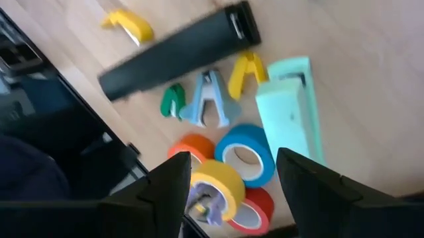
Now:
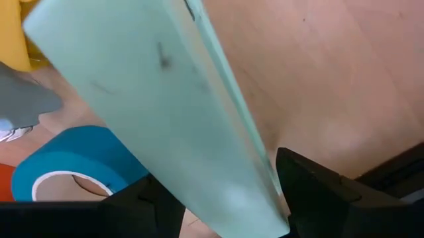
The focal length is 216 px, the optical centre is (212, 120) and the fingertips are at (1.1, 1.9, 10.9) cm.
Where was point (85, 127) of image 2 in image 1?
[248, 124]
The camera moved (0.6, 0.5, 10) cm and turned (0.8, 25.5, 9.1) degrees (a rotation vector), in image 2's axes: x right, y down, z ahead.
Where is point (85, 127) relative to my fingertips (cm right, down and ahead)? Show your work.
In image 1: (248, 124)
Lens distortion: small
Without the rotation = (248, 124) rotated by (-0.8, -25.5, -9.1) degrees = (151, 129)
Disparity in x = 151 - 85 = 66 px
Pixels from centre = 151 - 212 = -61 px
Depth = (focal length * move right - pixels from centre * move ahead) / disparity = (216 * 0.6 - (-61) * 10) / 66 = (129.6 - (-610)) / 66 = 739.6 / 66 = 11.2 cm
Right of the camera = (x - centre x) * depth / focal length = (85 - 212) * 11.2 / 216 = -6.6 cm
Down from the camera = (y - centre y) * depth / focal length = (127 - 120) * 11.2 / 216 = 0.4 cm
Offset = (right, down, depth) - fingertips = (-6.6, 0.4, 11.2) - (1.1, 1.9, 10.9) = (-7.7, -1.5, 0.3) cm
Would closing now pinch that exact spot? no
